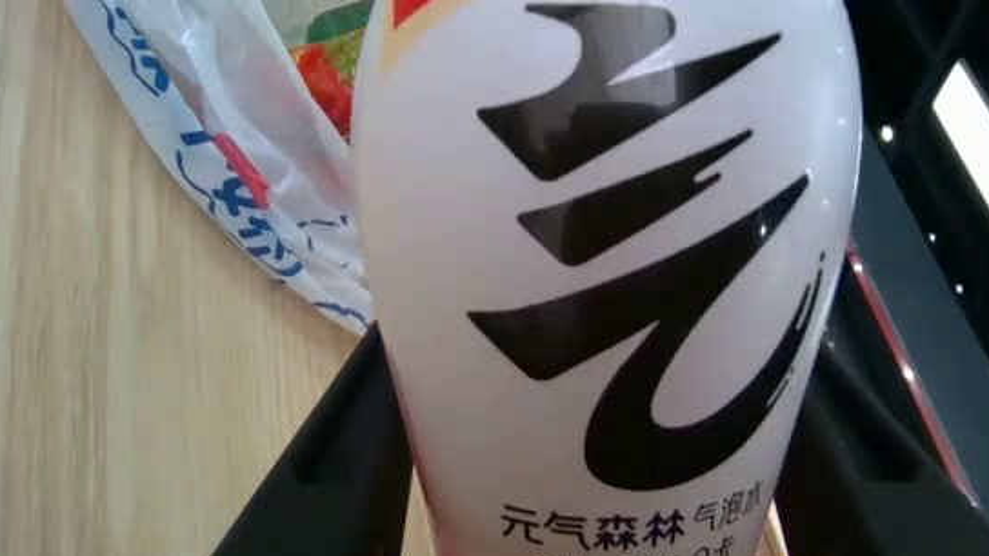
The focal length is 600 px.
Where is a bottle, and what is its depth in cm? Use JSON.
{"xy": [606, 144], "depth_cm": 5.8}
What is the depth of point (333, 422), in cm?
9.0
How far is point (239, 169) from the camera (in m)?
0.195
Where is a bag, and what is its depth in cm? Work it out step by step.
Pixel: (246, 142)
Edges: (182, 185), (317, 103)
Apparent size = sqrt((317 - 182)^2 + (185 - 103)^2) = 158 px
Physical size: about 5.1 cm
Depth = focal length * physical size / apparent size = 600 * 5.1 / 158 = 19.4 cm
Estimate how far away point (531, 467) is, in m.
0.075
